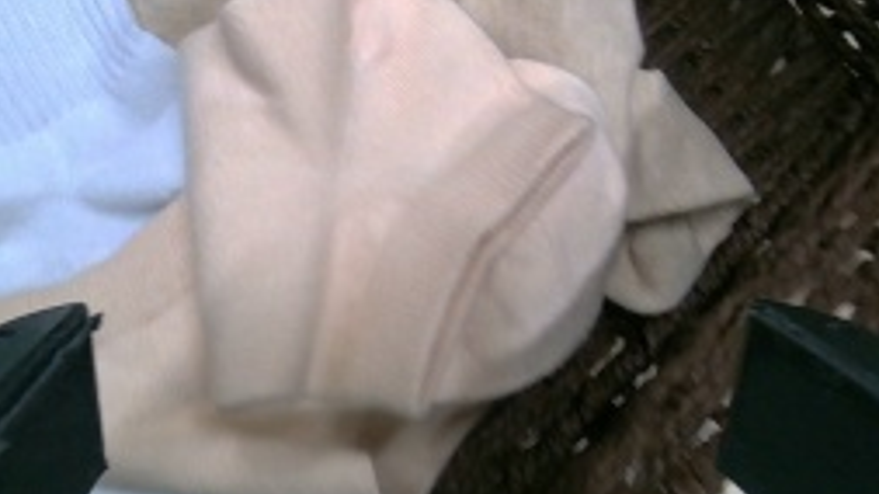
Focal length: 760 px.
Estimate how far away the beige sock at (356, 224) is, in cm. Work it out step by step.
Actual span ~ 12.1 cm
Opposite edges: (162, 488), (491, 43)
Span in the image = sqrt((491 - 162)**2 + (488 - 43)**2) = 553 px
Distance = focal length * actual span / span in the image = 760 * 12.1 / 553 = 16.6 cm
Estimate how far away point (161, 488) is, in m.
0.155
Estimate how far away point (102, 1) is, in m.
0.169
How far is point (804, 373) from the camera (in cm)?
7.9
